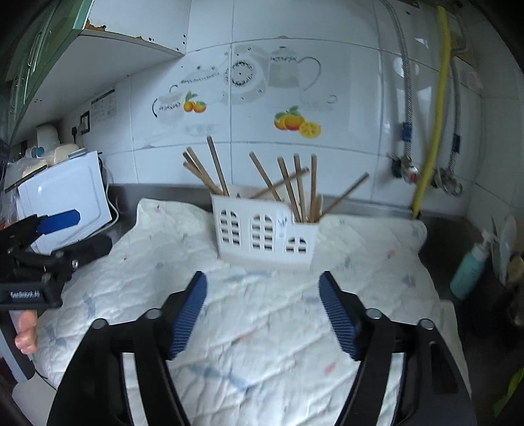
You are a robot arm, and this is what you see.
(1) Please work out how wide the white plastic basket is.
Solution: It's about 7.3 inches across.
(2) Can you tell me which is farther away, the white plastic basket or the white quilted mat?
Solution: The white plastic basket.
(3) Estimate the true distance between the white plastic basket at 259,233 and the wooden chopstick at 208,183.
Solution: About 4.8 inches, straight-line.
